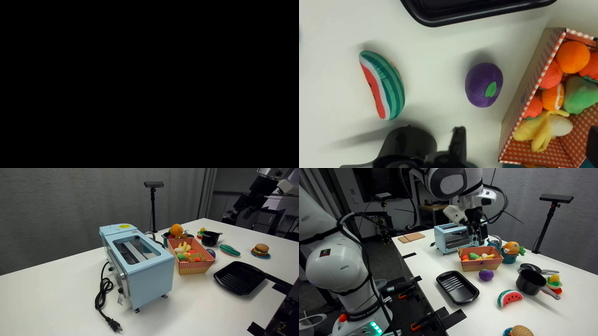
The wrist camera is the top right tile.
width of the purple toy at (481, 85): 2.5 inches.
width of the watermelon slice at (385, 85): 2.0 inches.
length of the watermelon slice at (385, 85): 4.6 inches.
